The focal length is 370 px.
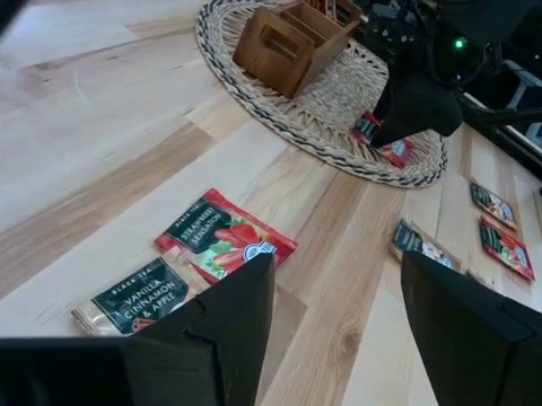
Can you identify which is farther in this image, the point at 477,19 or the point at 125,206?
the point at 477,19

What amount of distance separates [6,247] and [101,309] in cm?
5.7

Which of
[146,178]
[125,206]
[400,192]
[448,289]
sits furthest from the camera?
[400,192]

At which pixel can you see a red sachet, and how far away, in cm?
(226,235), 25.4 cm

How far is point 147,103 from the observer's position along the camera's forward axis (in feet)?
1.023

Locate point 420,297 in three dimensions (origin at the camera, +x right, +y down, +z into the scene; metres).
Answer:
(0.037, 0.024, 0.088)

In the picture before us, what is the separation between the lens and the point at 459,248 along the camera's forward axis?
0.370 metres

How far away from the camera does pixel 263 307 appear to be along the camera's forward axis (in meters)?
0.091

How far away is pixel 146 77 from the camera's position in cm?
33.3

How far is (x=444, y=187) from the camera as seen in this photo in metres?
0.445

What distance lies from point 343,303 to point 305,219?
7.7 cm

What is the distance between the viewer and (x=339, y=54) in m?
0.561

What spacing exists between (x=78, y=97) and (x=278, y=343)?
0.227 metres

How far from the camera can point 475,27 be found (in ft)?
0.886

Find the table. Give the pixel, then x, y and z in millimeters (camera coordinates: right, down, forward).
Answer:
(68, 169), at (-126, -21, 241)

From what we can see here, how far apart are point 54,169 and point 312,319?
188 millimetres

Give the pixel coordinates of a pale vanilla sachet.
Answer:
(136, 296)

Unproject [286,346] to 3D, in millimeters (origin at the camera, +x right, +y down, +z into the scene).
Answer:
(10, 88, 222)

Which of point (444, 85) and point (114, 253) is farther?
point (444, 85)

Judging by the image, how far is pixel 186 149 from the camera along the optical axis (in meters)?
0.297
